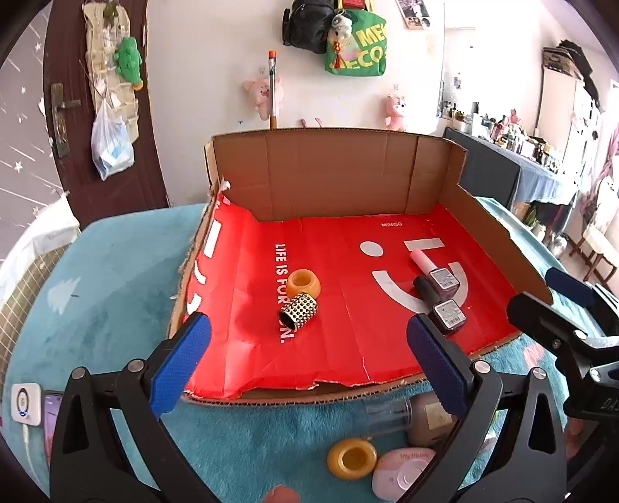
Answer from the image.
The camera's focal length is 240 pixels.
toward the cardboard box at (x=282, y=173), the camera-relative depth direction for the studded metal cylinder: farther
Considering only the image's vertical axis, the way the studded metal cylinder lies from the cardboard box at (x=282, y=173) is down.
